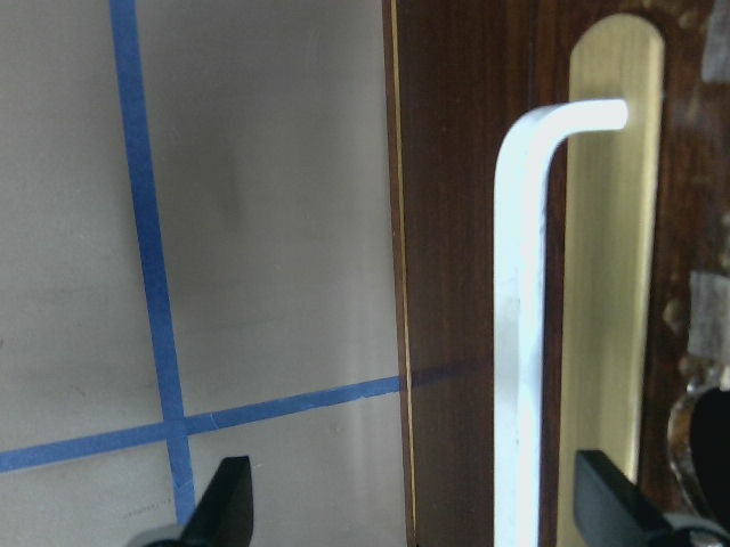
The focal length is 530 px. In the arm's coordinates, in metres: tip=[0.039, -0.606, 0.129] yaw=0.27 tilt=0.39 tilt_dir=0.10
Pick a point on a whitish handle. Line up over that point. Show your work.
Whitish handle: pixel (519, 342)
Spot straight below the gripper: (297, 343)
Error right in the image ≈ 0.021 m
Error up in the image ≈ 0.043 m
Image right, in the arm's axes = (cos(yaw), sin(yaw)) = (cos(0.27), sin(0.27)) = (0.964, 0.267)
Image up, in the arm's axes = (-sin(yaw), cos(yaw)) = (-0.267, 0.964)
Move = error right · image right + error up · image up = 0.021 · (0.964, 0.267) + 0.043 · (-0.267, 0.964) = (0.009, 0.047) m
Goal = tip + move = (0.039, -0.606) + (0.009, 0.047) = (0.048, -0.559) m
Distance to move = √(0.009² + 0.047²) = 0.048 m
Lined up before moving (within 0.02 m)? 0.048 ≥ 0.02, so no
